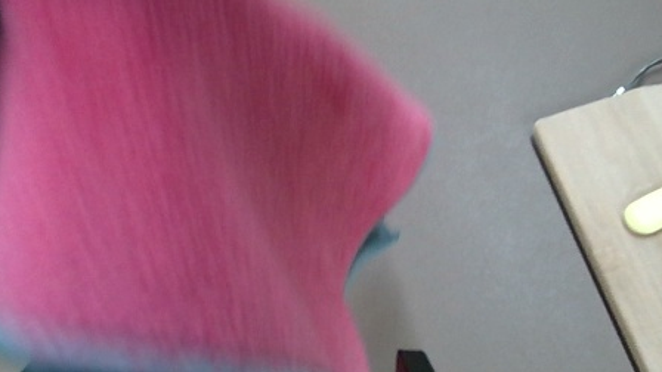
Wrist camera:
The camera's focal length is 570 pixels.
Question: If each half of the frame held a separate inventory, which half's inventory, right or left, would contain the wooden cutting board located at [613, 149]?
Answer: right

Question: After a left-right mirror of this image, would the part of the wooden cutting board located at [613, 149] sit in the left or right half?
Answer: left

